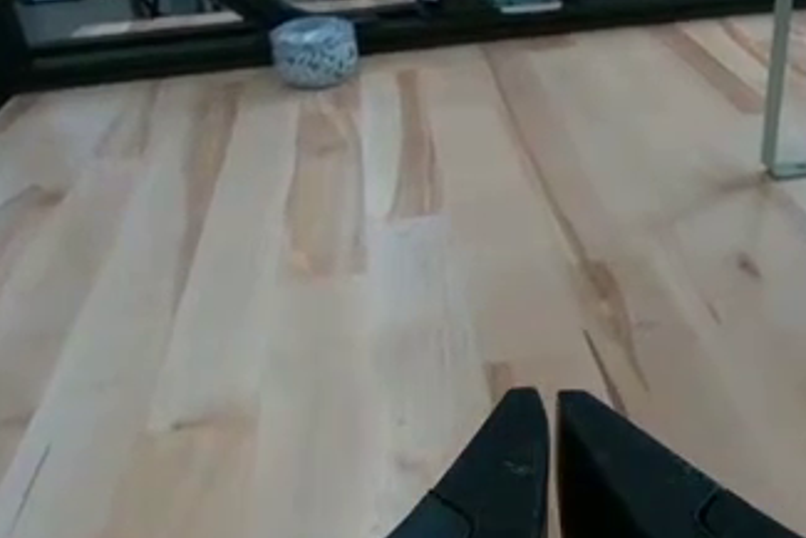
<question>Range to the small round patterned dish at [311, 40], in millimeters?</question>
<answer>Somewhere near 585 mm.</answer>
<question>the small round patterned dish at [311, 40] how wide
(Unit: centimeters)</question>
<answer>Maybe 6.1 cm.</answer>
